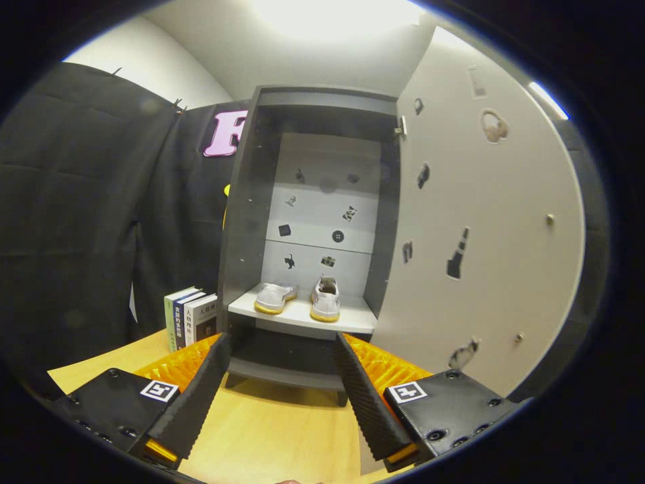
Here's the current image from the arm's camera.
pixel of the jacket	jacket not found
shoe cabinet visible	true
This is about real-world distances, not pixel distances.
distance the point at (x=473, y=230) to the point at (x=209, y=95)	1418 mm
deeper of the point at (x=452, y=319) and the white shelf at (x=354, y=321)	the white shelf at (x=354, y=321)
